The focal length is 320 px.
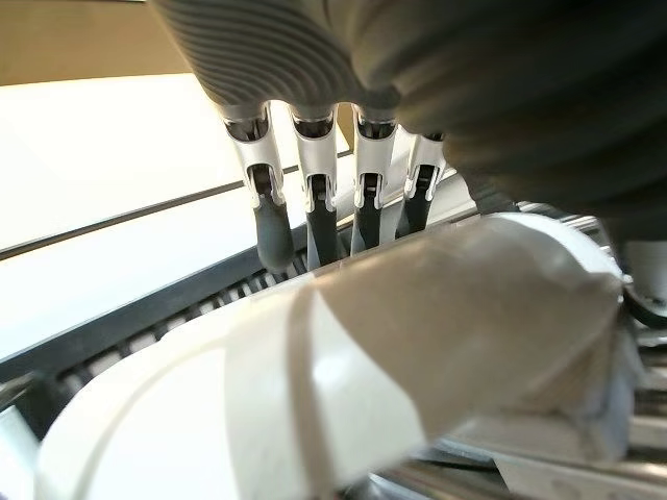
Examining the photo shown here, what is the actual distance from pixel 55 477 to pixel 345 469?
70 millimetres

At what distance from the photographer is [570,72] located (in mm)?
44

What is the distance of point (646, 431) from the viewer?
70mm

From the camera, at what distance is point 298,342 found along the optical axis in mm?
82

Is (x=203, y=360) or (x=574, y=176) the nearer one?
(x=574, y=176)

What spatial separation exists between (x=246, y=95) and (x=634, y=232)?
0.091 m

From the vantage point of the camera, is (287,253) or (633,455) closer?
(633,455)

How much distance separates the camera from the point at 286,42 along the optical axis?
66 mm

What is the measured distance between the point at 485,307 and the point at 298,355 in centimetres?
4.6

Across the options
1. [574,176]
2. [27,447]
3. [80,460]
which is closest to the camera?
[574,176]

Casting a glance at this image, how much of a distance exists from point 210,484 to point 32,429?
4.80 inches

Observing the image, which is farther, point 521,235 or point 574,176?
point 521,235

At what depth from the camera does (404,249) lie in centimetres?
9.8

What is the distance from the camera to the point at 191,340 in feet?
0.326

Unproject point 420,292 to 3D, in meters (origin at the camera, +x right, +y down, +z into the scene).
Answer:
(0.021, 0.006, 0.085)

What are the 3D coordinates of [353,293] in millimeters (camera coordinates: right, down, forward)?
(4, 7, 89)

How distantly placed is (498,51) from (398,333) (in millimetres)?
57

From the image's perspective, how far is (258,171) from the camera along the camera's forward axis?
119 mm

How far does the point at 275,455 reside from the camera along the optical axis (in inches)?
2.67

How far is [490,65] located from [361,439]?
6.9cm

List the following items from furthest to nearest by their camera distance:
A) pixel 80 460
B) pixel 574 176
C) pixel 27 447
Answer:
1. pixel 27 447
2. pixel 80 460
3. pixel 574 176

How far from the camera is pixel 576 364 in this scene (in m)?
0.073

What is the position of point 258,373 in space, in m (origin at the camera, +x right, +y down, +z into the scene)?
(-0.020, 0.025, 0.080)
